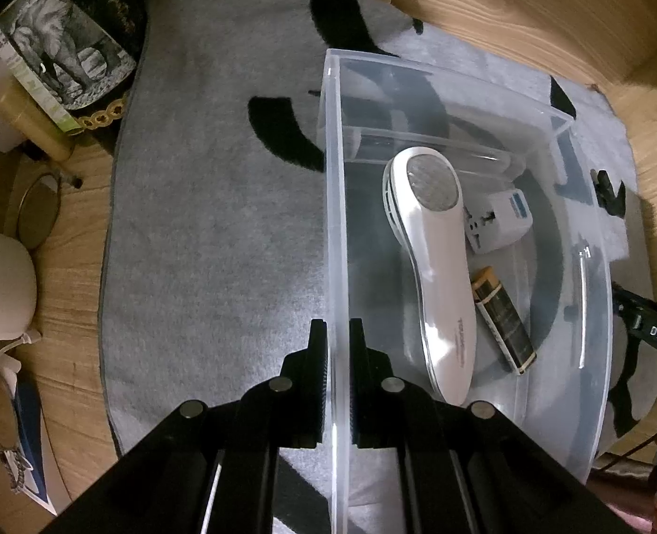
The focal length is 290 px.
1. How far from the camera would you say the lighter located at [503, 319] is in meters?
0.156 meters.
2. What depth does the camera see the white shaver located at [433, 257] at in meters?
0.139 meters.
3. Looking at this photo, what's the depth of the plug adapter located at [499, 222] in meters?
0.138 meters.
4. Pixel [297, 439] from the white shaver located at [433, 257], distance in meters?
0.107 meters.
5. How far is the plug adapter located at [499, 222] located from pixel [150, 394] in meters?
0.226 meters.
6. Please estimate how far the lighter located at [503, 319] lies from pixel [320, 230]. Answer in meters.
0.127 meters.
